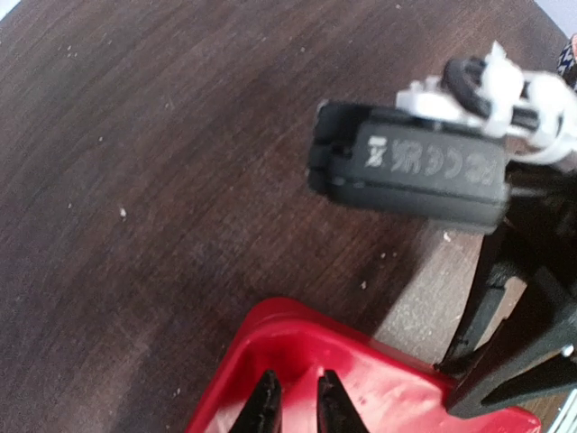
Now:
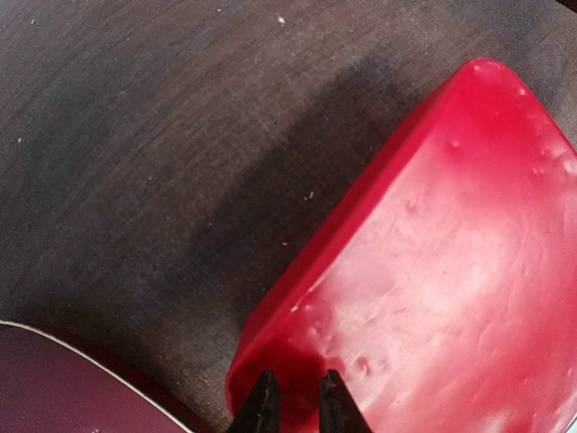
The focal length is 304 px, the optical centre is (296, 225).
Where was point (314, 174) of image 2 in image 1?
[176, 375]
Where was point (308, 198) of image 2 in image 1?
[177, 393]
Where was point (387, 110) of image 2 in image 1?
[235, 303]
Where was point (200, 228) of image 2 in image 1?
[105, 415]
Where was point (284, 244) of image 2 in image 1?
[167, 426]
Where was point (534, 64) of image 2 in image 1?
hidden
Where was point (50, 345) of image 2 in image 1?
out of view
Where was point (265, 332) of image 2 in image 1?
moved
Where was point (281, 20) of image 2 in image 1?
[123, 212]
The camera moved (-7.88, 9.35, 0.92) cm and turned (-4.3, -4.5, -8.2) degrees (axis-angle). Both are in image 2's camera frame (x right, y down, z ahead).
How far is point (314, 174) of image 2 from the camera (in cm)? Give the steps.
Same point in image 1: (176, 375)
Lens distortion: too large to triangulate
Estimated depth ≈ 15.9 cm
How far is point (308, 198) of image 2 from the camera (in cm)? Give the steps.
Same point in image 1: (177, 393)
Lens distortion: too large to triangulate
Estimated depth ≈ 15.9 cm
